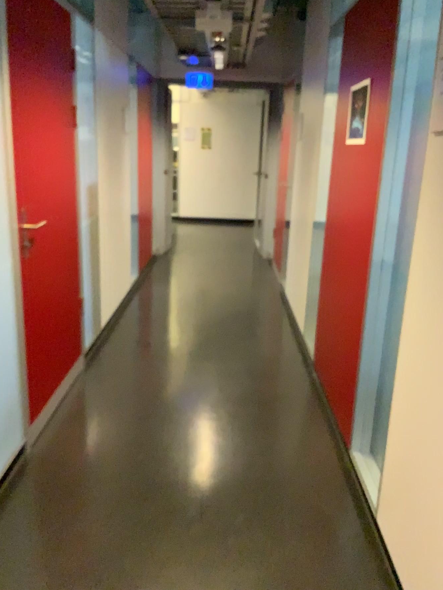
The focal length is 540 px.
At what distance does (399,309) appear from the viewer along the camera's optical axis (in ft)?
7.15

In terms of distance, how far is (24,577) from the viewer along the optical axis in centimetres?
182

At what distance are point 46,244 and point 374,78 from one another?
1.70 m

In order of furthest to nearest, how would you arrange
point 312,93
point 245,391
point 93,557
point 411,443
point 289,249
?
point 289,249
point 312,93
point 245,391
point 93,557
point 411,443

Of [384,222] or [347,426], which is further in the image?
[347,426]

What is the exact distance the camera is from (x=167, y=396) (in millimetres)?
3133

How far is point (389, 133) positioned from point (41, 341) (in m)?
1.84

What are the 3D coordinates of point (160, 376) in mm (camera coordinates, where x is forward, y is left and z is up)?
(3400, 385, -515)

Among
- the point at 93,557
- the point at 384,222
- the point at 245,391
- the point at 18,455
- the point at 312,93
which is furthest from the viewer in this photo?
the point at 312,93

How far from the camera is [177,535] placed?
2040mm

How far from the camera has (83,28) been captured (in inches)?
117

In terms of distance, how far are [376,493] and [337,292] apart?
1202 millimetres

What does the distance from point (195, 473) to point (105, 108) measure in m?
2.53

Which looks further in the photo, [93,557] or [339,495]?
[339,495]

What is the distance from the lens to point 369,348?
2.38 m

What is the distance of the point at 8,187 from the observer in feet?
6.52

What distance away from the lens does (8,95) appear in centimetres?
202

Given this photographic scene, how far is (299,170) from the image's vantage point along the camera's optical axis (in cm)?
457

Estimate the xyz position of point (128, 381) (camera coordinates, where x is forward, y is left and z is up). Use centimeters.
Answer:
(332, 57, -53)

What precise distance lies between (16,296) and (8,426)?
54 centimetres

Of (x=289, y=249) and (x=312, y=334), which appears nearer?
(x=312, y=334)

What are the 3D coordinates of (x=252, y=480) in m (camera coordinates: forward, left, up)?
(2.38, -0.14, -0.82)

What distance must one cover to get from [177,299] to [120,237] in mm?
848
